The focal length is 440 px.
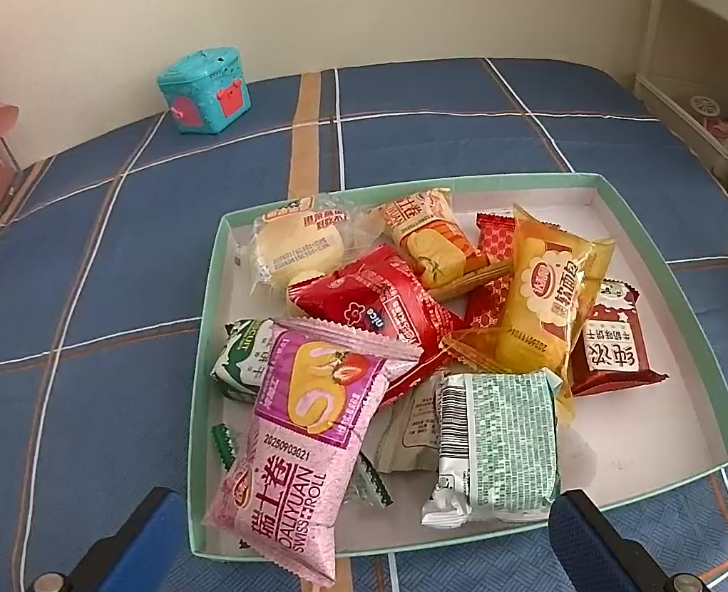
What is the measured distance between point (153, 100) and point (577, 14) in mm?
601

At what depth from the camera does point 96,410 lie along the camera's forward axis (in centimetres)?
25.0

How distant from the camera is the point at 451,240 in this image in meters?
0.247

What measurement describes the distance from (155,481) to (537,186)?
1.081 feet

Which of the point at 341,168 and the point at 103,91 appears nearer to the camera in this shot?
the point at 341,168

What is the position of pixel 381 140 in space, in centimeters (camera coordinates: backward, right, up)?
(-39.7, 1.6, 14.8)

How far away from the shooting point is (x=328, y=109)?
0.449 meters

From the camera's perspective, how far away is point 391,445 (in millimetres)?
211

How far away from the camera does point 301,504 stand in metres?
0.147

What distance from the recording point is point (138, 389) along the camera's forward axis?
10.13 inches

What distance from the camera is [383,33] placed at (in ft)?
1.656

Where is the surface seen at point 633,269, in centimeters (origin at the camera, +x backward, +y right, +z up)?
(-27.4, 19.3, 2.6)

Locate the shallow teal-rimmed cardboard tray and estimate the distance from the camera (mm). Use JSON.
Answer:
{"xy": [706, 359], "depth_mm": 202}

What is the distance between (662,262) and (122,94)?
0.654m

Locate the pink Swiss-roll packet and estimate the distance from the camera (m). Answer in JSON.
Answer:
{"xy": [299, 452], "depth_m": 0.152}

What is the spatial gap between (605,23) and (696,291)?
46.1cm

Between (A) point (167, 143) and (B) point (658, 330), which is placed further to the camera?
(A) point (167, 143)

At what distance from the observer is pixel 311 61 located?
20.76 inches

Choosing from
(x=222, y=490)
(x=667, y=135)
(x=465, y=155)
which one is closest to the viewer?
(x=222, y=490)
